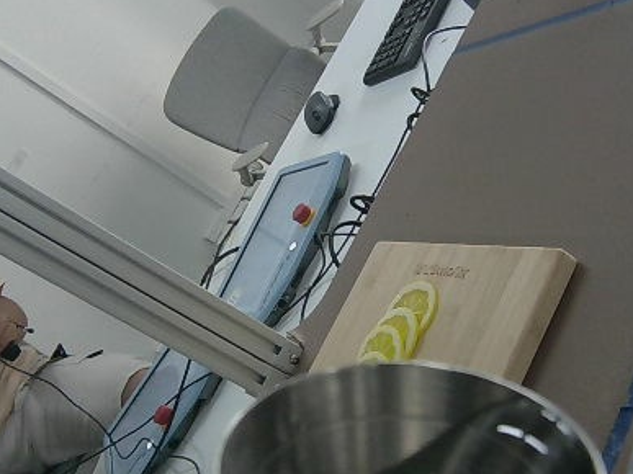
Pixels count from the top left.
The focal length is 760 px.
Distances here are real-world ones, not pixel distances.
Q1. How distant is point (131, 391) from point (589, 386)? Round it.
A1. Approx. 112 cm.

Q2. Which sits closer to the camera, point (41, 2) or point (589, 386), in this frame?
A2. Point (589, 386).

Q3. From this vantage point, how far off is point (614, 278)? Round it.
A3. Approx. 47 cm.

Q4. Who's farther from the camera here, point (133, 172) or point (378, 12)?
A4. Point (133, 172).

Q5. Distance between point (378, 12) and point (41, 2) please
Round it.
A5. Approx. 150 cm.

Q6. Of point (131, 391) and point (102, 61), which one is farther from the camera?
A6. Point (102, 61).

